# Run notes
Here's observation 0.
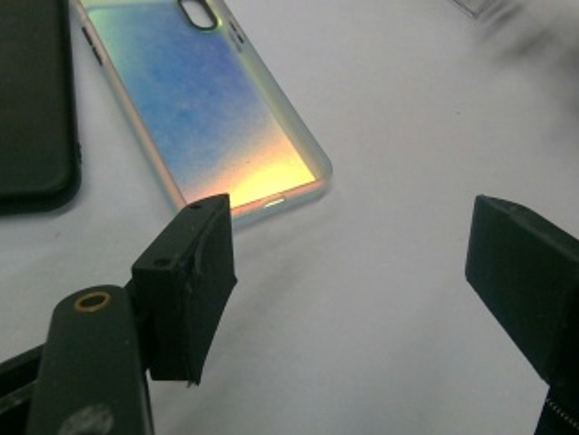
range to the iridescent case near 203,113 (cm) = 19
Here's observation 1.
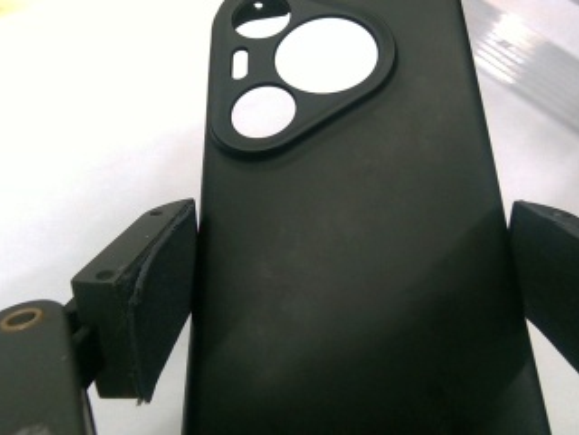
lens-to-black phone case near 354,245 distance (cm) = 8
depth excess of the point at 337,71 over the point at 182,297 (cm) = 2
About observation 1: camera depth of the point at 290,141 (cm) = 9
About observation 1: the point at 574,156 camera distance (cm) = 26
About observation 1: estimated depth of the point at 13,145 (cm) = 22
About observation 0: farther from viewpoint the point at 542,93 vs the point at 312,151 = point at 542,93
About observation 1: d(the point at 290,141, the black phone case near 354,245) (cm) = 3
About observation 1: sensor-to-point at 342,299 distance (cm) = 8
